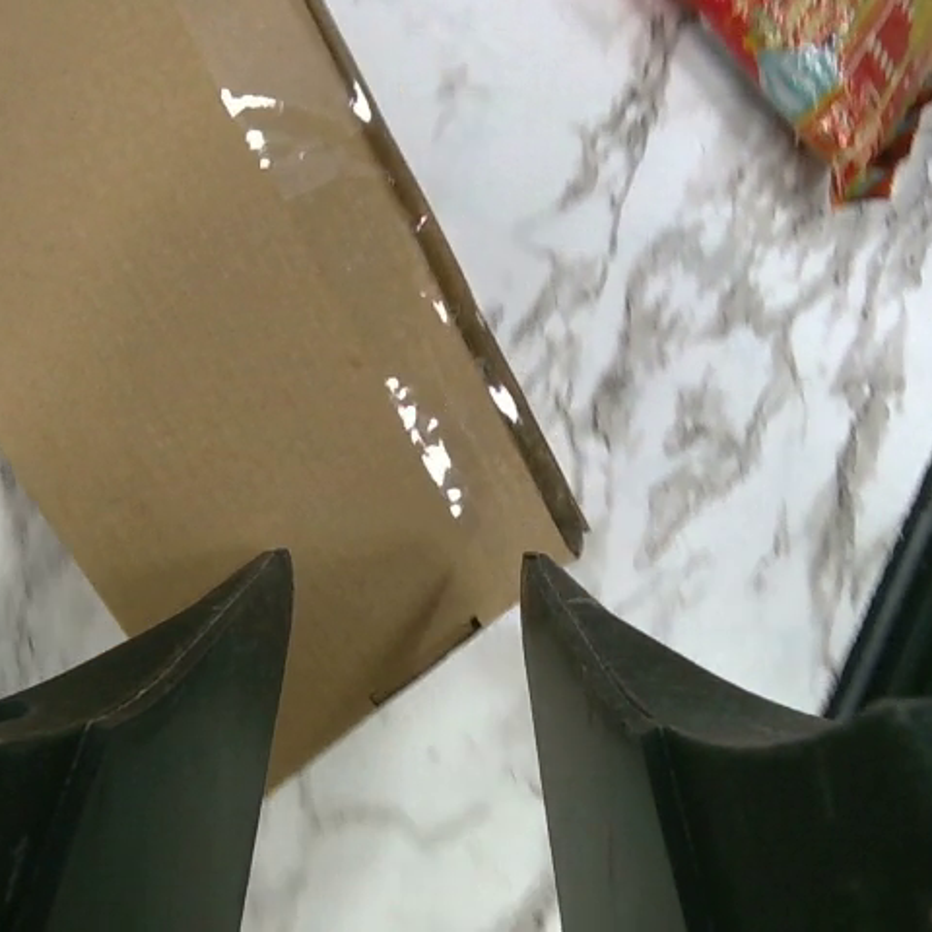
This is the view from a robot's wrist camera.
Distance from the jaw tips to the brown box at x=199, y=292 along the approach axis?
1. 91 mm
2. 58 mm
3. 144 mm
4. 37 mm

4

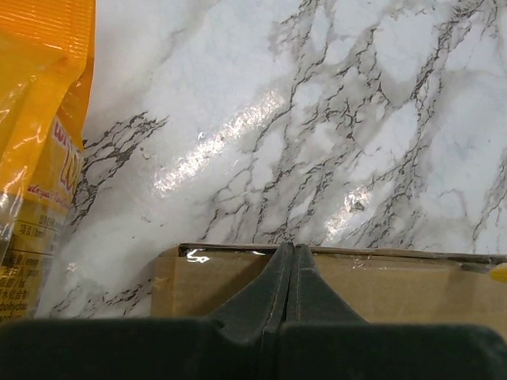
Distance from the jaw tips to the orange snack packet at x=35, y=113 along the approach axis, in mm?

6 mm

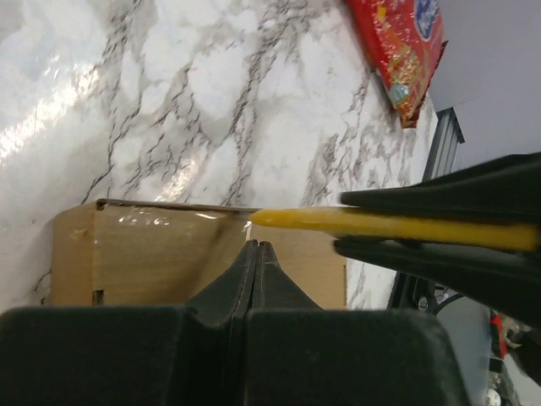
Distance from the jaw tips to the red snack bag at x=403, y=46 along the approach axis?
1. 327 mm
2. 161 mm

1

